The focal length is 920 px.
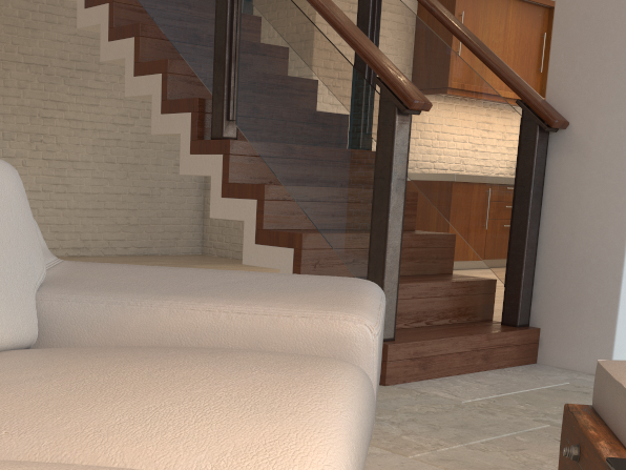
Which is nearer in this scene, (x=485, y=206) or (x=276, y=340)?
(x=276, y=340)

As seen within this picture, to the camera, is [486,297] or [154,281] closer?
[154,281]

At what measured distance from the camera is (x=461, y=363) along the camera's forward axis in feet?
12.3

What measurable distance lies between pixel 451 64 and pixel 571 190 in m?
0.85

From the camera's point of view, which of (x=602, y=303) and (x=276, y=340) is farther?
(x=602, y=303)

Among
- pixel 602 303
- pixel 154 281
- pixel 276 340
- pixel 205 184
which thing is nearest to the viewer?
pixel 276 340

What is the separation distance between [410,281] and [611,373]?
7.32 ft

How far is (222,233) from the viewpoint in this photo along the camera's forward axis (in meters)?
9.42

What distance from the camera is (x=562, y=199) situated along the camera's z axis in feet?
13.4

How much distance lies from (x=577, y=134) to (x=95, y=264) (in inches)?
99.9

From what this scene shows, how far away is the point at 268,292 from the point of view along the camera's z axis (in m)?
1.92

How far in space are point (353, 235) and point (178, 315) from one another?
190 cm

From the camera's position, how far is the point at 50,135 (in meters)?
8.38

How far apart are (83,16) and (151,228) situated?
14.2ft

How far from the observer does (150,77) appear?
458 centimetres

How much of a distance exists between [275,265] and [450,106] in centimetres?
119

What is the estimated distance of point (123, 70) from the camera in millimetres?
8882

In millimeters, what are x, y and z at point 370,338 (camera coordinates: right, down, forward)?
(110, 199, 1774)

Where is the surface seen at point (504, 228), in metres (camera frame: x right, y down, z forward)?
(0.85, -0.02, 4.22)

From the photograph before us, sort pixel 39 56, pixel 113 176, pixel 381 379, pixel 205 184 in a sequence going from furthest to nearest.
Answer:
pixel 205 184 → pixel 113 176 → pixel 39 56 → pixel 381 379

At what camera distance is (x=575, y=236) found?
403 cm

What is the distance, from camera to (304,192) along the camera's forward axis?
3850mm

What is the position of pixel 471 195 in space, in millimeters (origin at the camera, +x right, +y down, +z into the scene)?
(719, -173, 4352)
